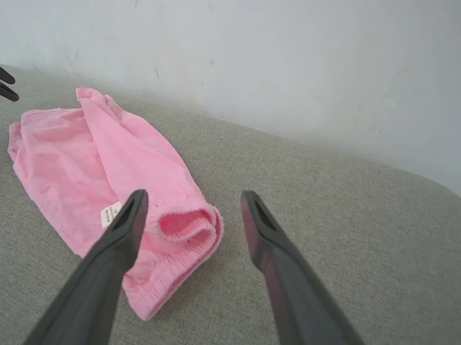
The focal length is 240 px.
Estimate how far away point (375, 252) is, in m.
0.25
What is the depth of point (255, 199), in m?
0.10
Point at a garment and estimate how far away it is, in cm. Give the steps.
Pixel: (87, 161)
Endpoints: (63, 239), (164, 138)
Size in pixels = √((164 − 63)² + (239 − 138)²) = 143 px
Actual size ≈ 15.8 cm
Distance = focal length × actual size / size in pixels = 240 × 15.8 / 143 = 26.5 cm
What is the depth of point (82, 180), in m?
0.26
